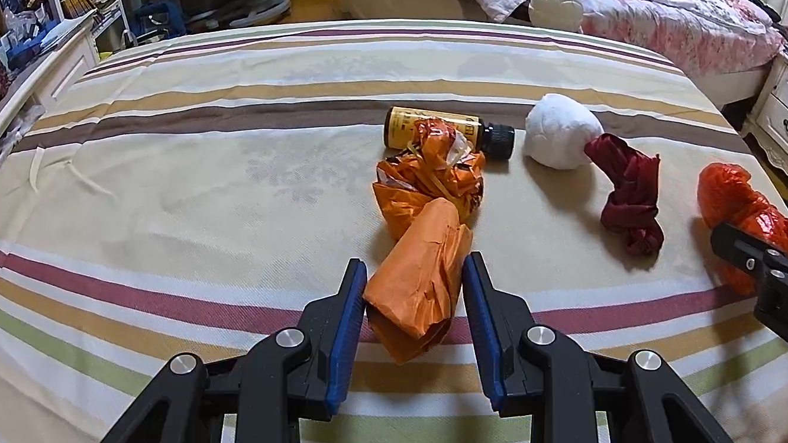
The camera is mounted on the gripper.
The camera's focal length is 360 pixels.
If someone blew on the striped cloth at (190, 196) from the side facing away from the middle of the photo, which way would it drift in the image, left or right?

right

Where should a robot be, right or left of the striped cloth at (190, 196), to push it away from the side edge of the picture it's nearest?

left

